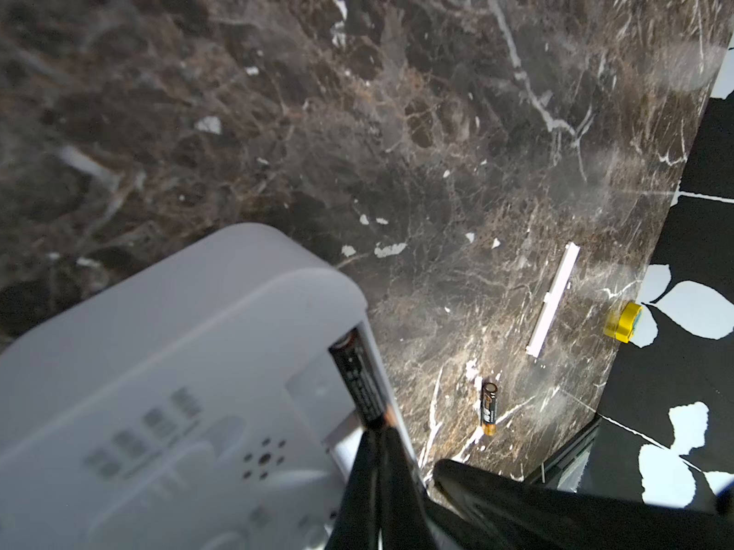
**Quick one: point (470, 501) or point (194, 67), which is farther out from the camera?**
point (470, 501)

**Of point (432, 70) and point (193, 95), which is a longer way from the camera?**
point (432, 70)

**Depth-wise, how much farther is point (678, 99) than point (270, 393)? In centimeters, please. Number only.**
27.1

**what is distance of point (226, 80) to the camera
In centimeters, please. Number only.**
8.2

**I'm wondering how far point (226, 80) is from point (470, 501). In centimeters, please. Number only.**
14.3

